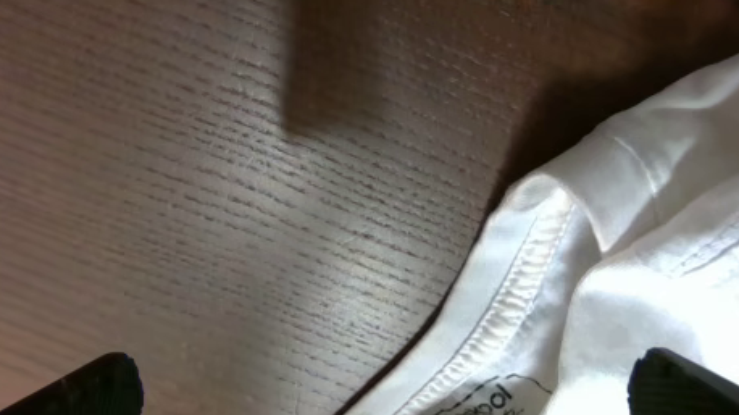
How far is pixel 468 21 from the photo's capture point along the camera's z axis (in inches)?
4.79

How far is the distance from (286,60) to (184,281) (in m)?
0.080

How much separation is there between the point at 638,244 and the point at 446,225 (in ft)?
0.168

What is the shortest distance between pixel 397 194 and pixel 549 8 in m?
0.060

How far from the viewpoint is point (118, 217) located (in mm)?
158

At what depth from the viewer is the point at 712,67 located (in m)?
0.118

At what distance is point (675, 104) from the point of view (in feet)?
0.383

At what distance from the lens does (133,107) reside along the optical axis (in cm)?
14.0

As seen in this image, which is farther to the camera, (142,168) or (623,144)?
(142,168)

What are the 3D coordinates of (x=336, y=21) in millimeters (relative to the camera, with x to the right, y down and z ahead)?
(-8, -44, 125)

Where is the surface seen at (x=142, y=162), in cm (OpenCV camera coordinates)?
(-6.3, -1.3, 14.8)

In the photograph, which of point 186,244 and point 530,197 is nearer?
point 530,197

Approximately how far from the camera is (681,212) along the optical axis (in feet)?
0.370

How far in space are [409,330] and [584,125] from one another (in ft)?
0.270

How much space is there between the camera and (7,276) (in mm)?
173

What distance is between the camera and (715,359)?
0.414 feet

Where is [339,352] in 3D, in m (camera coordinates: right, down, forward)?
(-0.010, 0.048, 0.176)

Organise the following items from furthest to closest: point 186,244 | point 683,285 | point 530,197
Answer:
point 186,244 → point 530,197 → point 683,285

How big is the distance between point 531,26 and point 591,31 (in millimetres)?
14

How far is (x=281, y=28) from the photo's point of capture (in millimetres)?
127

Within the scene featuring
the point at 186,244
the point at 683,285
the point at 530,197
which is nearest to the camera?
the point at 683,285

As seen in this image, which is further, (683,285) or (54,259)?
(54,259)

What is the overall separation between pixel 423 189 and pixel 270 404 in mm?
102
